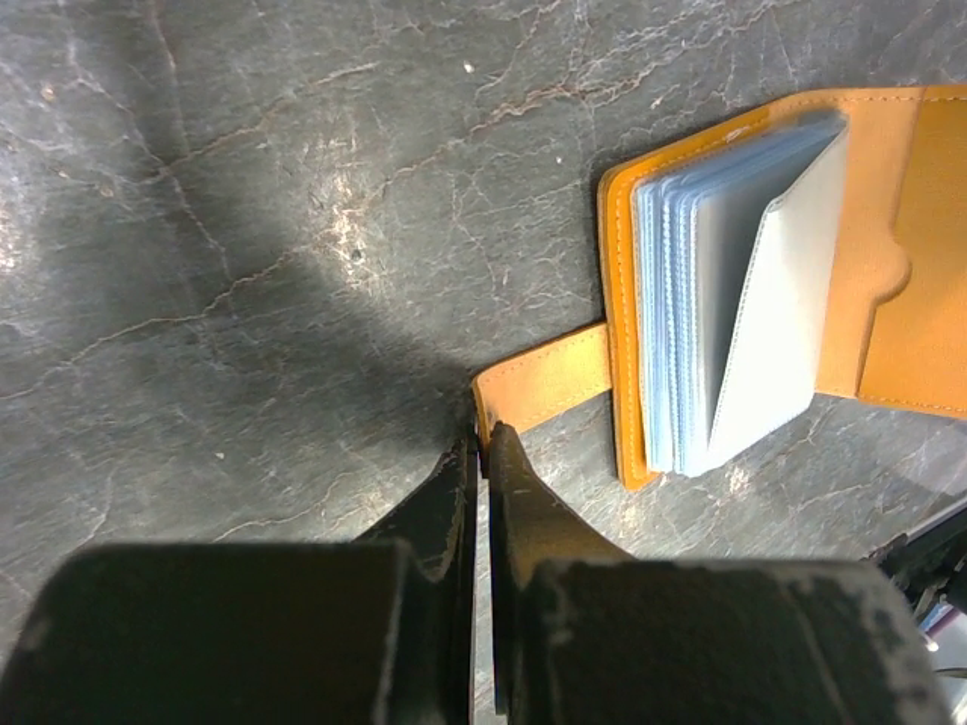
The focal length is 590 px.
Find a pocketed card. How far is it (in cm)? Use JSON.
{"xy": [733, 227], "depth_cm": 14.0}
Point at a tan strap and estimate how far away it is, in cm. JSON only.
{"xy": [529, 388], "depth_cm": 15.4}
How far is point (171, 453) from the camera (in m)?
0.116
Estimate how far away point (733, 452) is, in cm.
17.7
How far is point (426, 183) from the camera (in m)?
0.119
